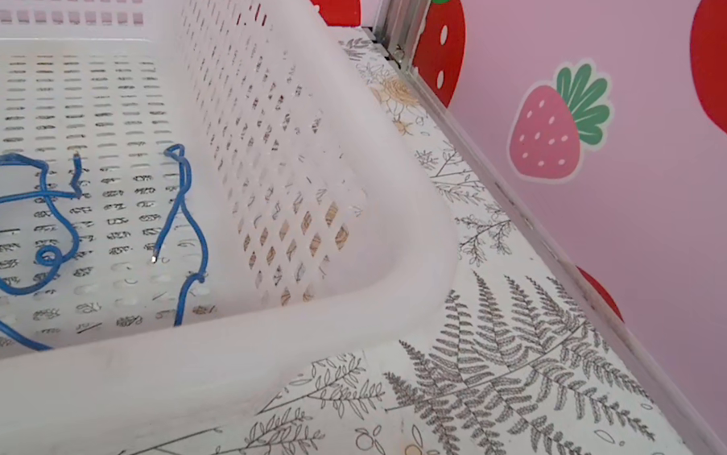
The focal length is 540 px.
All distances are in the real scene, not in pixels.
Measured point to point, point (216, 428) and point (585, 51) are 30.4 cm apart.
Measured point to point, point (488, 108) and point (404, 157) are 30.1 cm apart.
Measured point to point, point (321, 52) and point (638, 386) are 20.7 cm apart.
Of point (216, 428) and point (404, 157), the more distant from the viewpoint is point (216, 428).
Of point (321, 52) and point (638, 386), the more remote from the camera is point (638, 386).
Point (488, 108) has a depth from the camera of 44.5 cm.
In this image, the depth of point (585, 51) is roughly 35.8 cm.
